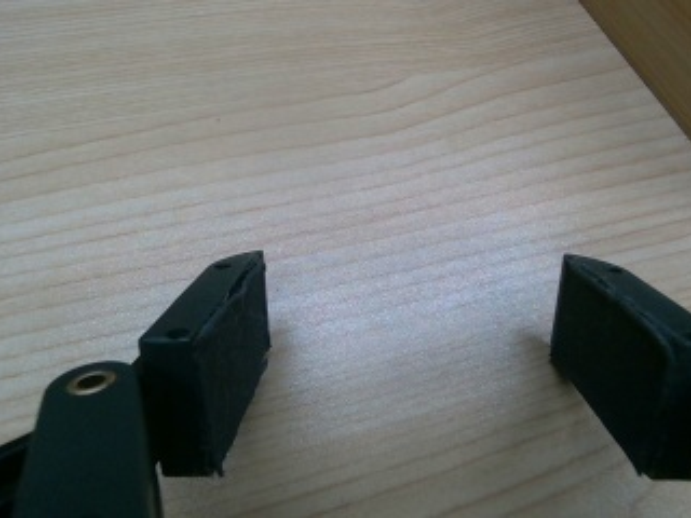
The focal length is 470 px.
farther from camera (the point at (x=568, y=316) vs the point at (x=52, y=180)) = The point at (x=52, y=180)
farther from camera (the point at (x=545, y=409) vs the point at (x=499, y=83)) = The point at (x=499, y=83)
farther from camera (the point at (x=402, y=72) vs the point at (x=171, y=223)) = The point at (x=402, y=72)
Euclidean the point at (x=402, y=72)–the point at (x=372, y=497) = 126 millimeters
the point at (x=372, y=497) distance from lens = 93 millimeters
